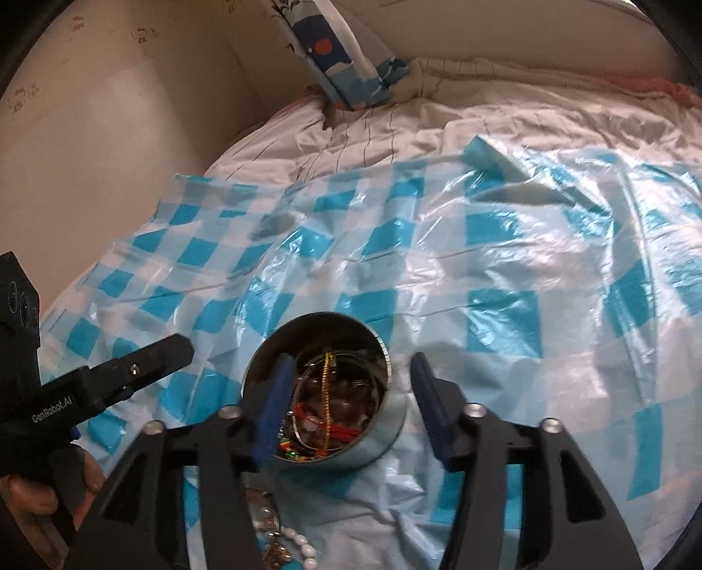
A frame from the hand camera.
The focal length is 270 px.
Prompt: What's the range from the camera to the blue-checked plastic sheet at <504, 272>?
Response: Approx. 19.2 centimeters

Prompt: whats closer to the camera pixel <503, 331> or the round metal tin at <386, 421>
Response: The round metal tin at <386, 421>

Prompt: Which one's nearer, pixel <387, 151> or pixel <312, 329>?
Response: Pixel <312, 329>

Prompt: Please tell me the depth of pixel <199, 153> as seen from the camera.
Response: Approx. 72.3 centimeters

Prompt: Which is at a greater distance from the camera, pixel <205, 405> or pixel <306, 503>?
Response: Pixel <205, 405>

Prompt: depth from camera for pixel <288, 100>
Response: Approx. 86.7 centimeters

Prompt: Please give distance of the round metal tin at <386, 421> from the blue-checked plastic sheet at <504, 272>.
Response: Approx. 14.7 centimeters

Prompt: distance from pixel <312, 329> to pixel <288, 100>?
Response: Approx. 108.6 centimeters

